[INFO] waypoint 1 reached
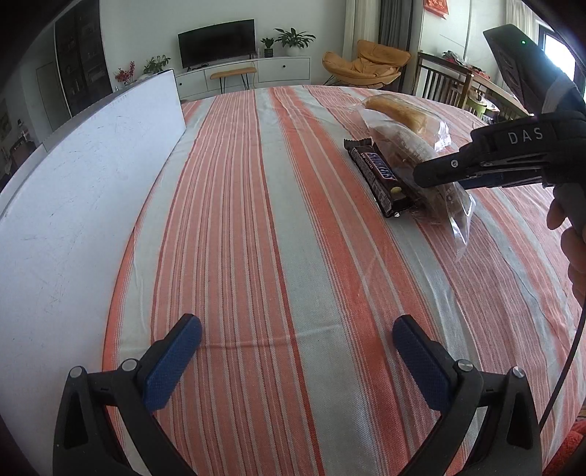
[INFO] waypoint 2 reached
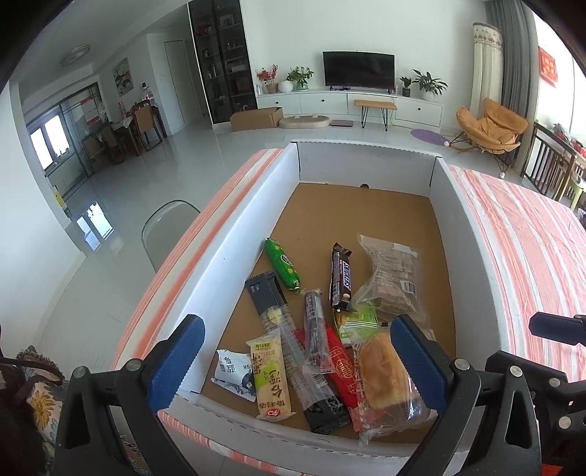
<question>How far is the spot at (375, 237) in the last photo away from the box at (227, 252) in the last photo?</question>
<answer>8.8 inches</answer>
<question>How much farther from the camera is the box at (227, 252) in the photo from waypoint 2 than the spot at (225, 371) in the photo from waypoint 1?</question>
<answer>5.7 inches</answer>
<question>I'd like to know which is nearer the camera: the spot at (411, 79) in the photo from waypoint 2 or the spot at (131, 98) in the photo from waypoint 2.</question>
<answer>the spot at (411, 79) in the photo from waypoint 2</answer>
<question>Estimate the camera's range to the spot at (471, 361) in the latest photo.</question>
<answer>6.2 inches</answer>
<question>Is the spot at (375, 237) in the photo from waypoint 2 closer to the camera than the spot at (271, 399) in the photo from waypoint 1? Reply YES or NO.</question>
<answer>NO</answer>
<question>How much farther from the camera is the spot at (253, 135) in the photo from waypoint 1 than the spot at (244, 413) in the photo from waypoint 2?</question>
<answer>2.2 inches</answer>
